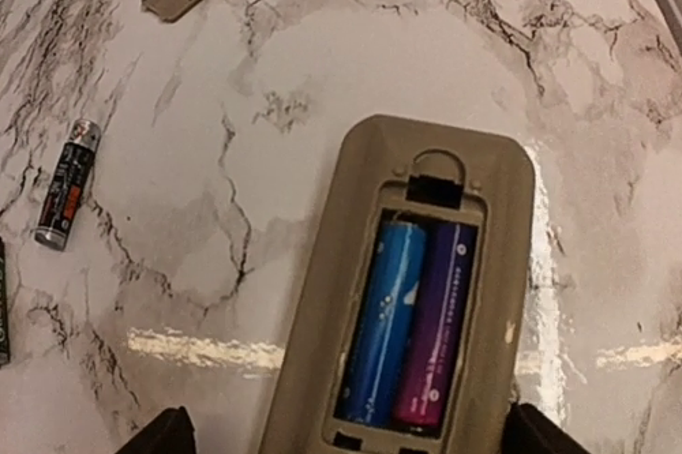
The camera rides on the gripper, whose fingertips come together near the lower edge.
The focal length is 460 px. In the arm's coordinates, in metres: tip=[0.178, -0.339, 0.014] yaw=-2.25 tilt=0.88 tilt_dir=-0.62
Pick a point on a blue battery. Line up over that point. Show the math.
Blue battery: at (370, 389)
Spot straight below the gripper: (348, 434)
Error right in the image ~ 0.005 m
Error up in the image ~ 0.010 m
Image right, in the arm's axes = (cos(yaw), sin(yaw)) = (cos(-2.25), sin(-2.25)) = (-0.628, -0.778)
Image up, in the arm's axes = (-sin(yaw), cos(yaw)) = (0.778, -0.628)
Move = error right * image right + error up * image up = 0.005 * (-0.628, -0.778) + 0.010 * (0.778, -0.628) = (0.005, -0.010) m
Goal = tip + move = (0.178, -0.339) + (0.005, -0.010) = (0.183, -0.349) m
Distance to move = sqrt(0.005**2 + (-0.010)**2) = 0.011 m
Lined up to begin with (within 0.02 m)? 0.011 < 0.02, so yes
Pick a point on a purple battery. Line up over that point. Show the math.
Purple battery: at (439, 308)
Spot straight below the gripper: (348, 434)
Error right in the image ~ 0.019 m
Error up in the image ~ 0.026 m
Image right, in the arm's axes = (cos(yaw), sin(yaw)) = (cos(-2.25), sin(-2.25)) = (-0.628, -0.778)
Image up, in the arm's axes = (-sin(yaw), cos(yaw)) = (0.778, -0.628)
Move = error right * image right + error up * image up = 0.019 * (-0.628, -0.778) + 0.026 * (0.778, -0.628) = (0.008, -0.031) m
Goal = tip + move = (0.178, -0.339) + (0.008, -0.031) = (0.186, -0.370) m
Distance to move = sqrt(0.008**2 + (-0.031)**2) = 0.032 m
Lined up to begin with (within 0.02 m)? 0.032 >= 0.02, so no
